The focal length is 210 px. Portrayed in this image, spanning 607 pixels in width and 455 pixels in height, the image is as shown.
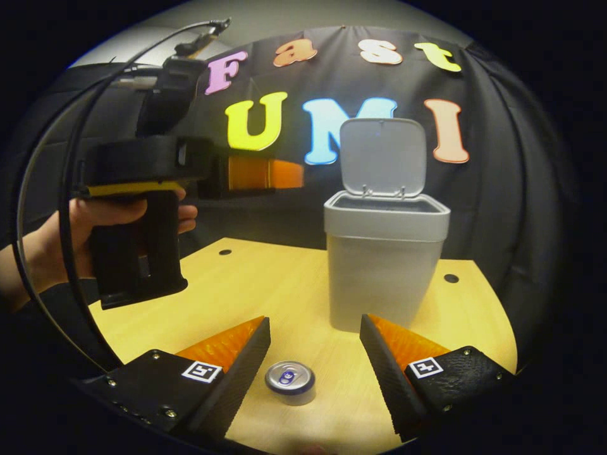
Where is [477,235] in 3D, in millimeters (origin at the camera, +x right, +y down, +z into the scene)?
(683, 29, 575)

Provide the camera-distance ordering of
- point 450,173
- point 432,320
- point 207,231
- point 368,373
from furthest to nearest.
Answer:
point 207,231
point 450,173
point 432,320
point 368,373

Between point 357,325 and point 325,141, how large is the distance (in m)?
0.656

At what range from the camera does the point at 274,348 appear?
0.319 metres

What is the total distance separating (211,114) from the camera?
2.522 ft

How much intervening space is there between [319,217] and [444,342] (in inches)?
24.46

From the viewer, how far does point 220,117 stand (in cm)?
76.4

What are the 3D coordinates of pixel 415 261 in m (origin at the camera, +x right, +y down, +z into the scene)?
(0.161, 0.055, 0.257)

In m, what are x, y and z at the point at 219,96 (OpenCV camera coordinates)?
(-0.432, -0.740, 0.732)

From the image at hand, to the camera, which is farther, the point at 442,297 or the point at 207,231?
the point at 207,231

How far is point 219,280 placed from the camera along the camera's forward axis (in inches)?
22.50

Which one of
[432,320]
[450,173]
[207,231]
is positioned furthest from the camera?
[207,231]

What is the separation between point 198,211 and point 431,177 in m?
1.080

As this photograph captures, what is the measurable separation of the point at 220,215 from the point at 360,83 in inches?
35.32

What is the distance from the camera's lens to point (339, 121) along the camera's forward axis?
24.55 inches

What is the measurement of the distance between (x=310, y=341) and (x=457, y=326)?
0.335 meters

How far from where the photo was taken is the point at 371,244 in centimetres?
27.0

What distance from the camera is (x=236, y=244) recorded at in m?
0.881

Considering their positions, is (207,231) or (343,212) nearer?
(343,212)

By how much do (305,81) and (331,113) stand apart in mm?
221

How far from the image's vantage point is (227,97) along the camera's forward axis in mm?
722

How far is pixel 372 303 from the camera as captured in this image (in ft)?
1.020

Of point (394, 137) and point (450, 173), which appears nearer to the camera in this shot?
point (394, 137)
